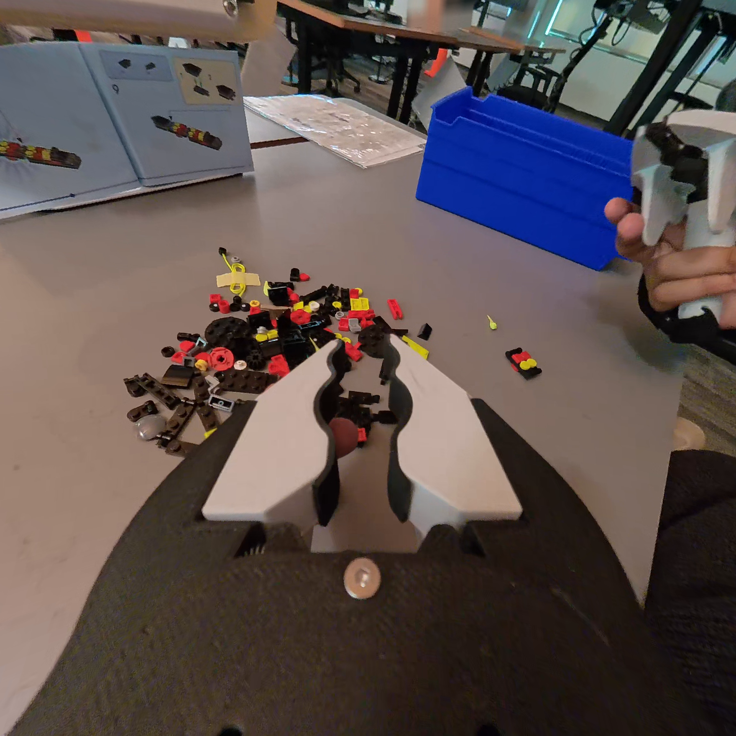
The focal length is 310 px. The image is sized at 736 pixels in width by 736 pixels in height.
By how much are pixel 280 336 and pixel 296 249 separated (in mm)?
128

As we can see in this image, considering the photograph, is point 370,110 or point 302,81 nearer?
point 370,110

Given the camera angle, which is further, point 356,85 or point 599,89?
point 599,89

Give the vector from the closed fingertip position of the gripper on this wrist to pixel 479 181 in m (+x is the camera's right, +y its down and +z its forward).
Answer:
(0.139, -0.217, 0.232)

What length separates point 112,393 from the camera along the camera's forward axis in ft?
0.61

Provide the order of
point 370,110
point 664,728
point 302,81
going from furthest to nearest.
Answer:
point 302,81 > point 370,110 > point 664,728

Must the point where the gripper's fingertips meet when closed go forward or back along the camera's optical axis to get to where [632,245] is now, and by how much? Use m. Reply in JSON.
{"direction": "forward", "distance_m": 0.085}

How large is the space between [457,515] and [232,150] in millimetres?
448

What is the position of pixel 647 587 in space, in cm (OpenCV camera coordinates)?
(15.9, 12.5, 17.6)

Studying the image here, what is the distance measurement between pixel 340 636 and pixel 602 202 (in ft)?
1.50

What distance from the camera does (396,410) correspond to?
0.11 m

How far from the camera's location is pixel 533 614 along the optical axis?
0.05m

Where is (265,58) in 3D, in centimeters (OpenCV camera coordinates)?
(-66.3, -199.1, 198.9)

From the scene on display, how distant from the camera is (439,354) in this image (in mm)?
259

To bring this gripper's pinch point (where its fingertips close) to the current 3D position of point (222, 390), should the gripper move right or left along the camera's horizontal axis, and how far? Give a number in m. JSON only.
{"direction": "left", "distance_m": 0.095}

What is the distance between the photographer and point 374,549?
0.16 metres

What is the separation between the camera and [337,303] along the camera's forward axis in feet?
0.88

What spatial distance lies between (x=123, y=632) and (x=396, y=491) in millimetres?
55

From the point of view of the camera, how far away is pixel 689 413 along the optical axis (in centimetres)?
134.9

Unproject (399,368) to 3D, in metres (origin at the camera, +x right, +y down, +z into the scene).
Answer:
(0.011, 0.000, 0.109)

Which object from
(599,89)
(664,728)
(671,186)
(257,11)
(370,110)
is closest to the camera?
(664,728)

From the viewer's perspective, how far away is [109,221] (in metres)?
0.28

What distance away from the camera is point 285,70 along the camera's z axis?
2.12 meters

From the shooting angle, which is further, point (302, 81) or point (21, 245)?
point (302, 81)

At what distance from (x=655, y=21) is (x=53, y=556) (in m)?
2.54

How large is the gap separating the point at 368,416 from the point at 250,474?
0.451ft

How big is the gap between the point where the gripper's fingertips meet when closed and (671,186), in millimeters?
240
